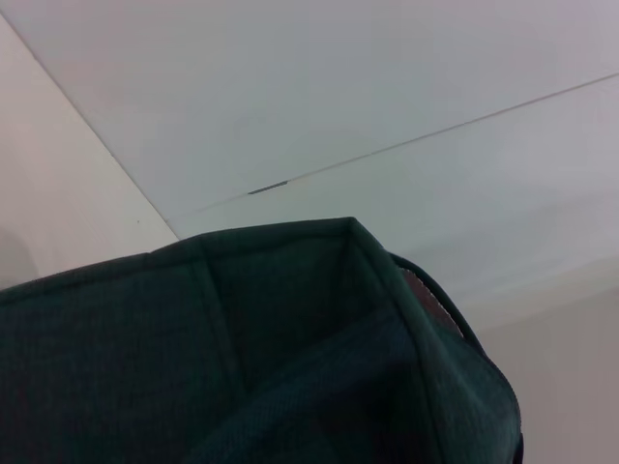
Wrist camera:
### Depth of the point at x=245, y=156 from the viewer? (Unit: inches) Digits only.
23.2

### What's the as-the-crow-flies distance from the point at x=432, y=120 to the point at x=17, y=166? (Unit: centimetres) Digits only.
40.2

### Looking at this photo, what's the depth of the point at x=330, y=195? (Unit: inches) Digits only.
27.3

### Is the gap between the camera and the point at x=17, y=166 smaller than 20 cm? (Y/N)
N.

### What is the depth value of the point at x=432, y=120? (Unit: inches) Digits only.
23.8

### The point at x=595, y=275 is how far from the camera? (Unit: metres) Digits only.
1.192

